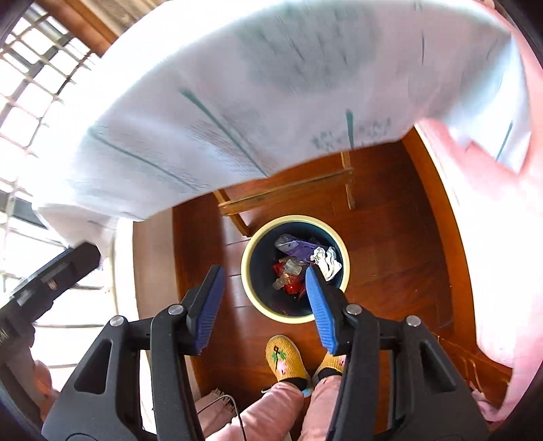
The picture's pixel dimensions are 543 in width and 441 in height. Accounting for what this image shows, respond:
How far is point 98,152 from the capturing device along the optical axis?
0.14m

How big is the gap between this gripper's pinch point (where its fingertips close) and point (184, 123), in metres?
0.12

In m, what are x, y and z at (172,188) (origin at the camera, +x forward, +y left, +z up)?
(0.220, 0.109, 0.028)

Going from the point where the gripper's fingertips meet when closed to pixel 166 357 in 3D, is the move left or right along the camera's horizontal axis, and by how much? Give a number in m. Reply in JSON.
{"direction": "left", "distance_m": 0.034}

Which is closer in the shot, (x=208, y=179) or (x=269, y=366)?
(x=208, y=179)

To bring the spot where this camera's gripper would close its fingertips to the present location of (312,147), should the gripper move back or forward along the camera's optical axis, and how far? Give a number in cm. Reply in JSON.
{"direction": "forward", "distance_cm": 6.4}

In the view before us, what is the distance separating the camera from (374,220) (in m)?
0.67

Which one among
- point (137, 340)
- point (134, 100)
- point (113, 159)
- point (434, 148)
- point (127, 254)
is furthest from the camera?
point (127, 254)

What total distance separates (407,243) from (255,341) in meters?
0.66

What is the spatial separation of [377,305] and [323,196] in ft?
1.43

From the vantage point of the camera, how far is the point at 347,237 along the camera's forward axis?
687 mm

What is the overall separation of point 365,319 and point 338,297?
0.81 inches

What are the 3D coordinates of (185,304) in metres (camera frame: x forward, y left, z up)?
(0.082, 0.037, -0.041)

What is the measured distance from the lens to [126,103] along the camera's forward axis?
0.11m

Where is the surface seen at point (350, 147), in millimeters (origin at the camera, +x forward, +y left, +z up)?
(201, -86, 68)

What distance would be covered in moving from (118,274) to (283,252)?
527 millimetres

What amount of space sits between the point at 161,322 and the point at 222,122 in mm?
137

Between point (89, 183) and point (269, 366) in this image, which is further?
point (269, 366)

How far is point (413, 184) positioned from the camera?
2.125ft

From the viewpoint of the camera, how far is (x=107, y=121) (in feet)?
0.37

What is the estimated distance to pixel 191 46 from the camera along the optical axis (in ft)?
0.28

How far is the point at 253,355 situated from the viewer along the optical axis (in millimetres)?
661

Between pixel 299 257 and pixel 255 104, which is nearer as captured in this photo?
pixel 255 104

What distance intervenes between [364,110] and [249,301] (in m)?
0.73

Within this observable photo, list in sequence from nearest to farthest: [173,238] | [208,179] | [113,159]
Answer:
1. [113,159]
2. [208,179]
3. [173,238]

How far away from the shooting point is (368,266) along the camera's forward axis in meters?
0.64

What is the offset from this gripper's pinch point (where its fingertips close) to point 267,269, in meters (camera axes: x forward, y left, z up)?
(0.434, 0.001, -0.118)
